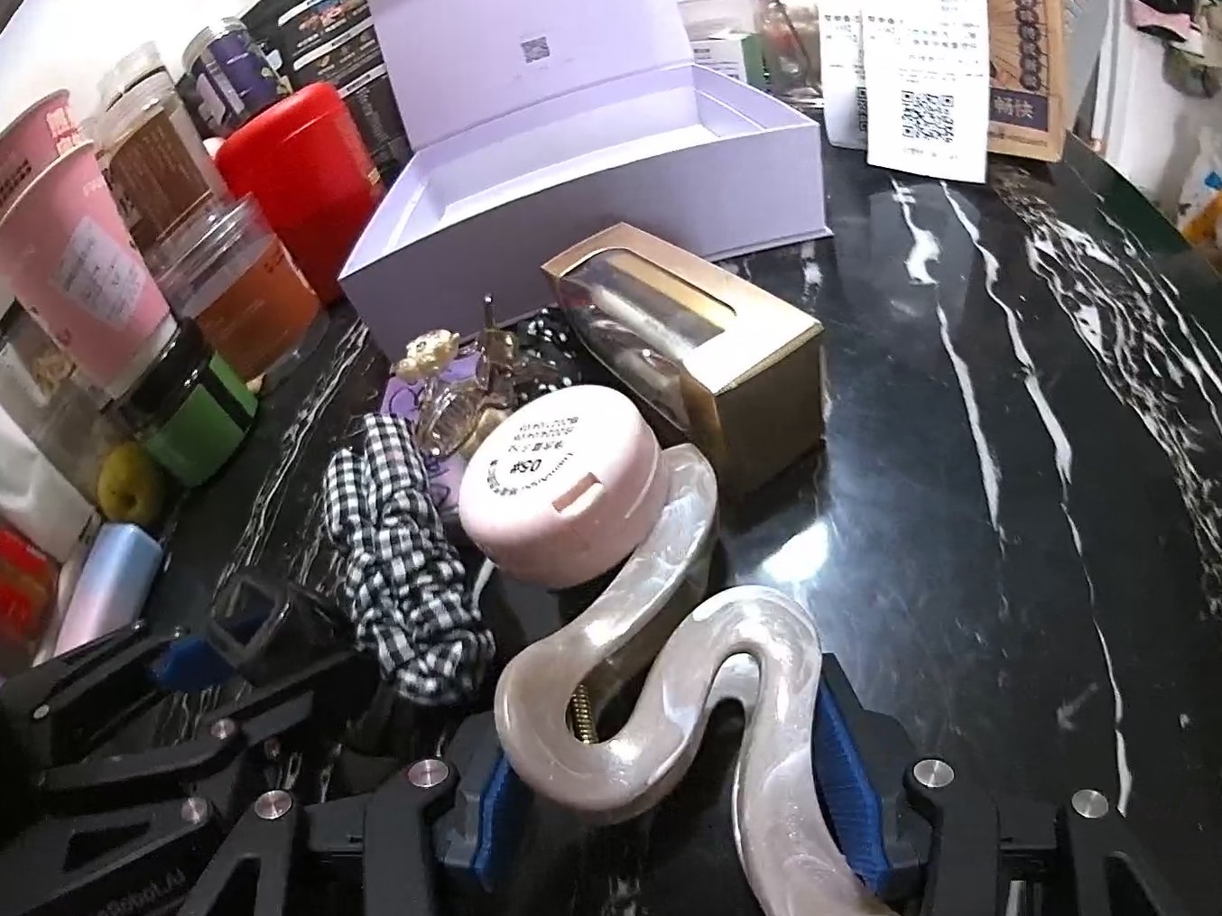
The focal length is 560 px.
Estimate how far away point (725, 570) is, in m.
0.15
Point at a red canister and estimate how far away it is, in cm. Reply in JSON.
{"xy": [299, 159], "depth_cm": 22.7}
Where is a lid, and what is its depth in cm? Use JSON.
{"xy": [565, 489], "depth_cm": 11.1}
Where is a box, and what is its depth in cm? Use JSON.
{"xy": [555, 102], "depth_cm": 31.6}
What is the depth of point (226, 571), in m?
0.19
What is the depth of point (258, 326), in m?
0.24
